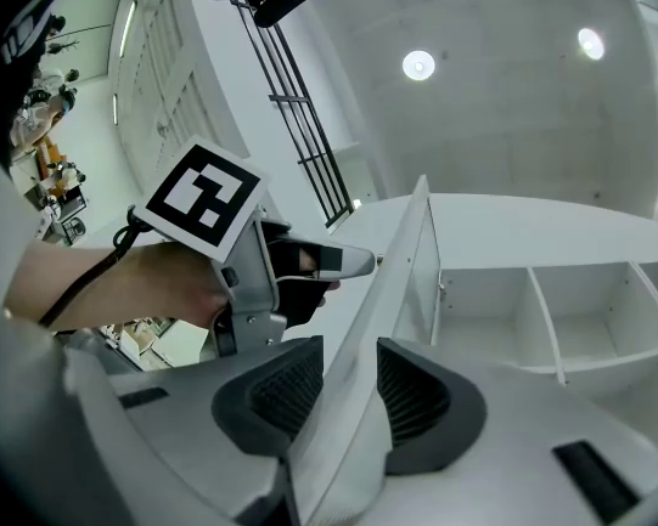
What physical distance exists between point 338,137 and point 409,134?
2025 millimetres

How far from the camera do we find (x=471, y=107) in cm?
243.2

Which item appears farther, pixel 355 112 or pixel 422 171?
pixel 422 171

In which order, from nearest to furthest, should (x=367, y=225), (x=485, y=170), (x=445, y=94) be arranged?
(x=367, y=225) → (x=445, y=94) → (x=485, y=170)

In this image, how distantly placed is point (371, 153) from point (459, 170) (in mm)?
2285

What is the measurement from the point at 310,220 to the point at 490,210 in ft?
5.11

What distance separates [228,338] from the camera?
12.1 centimetres

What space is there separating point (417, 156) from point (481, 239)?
156.96 inches

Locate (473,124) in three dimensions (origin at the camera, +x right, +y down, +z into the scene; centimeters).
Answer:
(306.5, -298.6, 263.4)

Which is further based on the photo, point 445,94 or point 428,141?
point 428,141

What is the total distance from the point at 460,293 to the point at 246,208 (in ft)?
2.19

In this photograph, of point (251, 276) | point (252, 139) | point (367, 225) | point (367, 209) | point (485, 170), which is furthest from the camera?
point (485, 170)

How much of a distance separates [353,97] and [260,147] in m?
2.76

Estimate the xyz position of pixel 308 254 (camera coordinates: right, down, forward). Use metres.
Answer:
(-0.015, -0.006, 0.135)

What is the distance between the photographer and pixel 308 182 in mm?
2038

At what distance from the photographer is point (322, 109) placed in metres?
2.44

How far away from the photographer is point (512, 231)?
818mm

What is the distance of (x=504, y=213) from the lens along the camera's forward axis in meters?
0.99

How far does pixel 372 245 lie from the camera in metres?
1.40

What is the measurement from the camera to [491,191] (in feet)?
10.69

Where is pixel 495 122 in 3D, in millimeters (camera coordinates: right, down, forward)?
(3465, -2976, 2330)

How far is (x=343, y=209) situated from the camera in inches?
96.53

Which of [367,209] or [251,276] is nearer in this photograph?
[251,276]
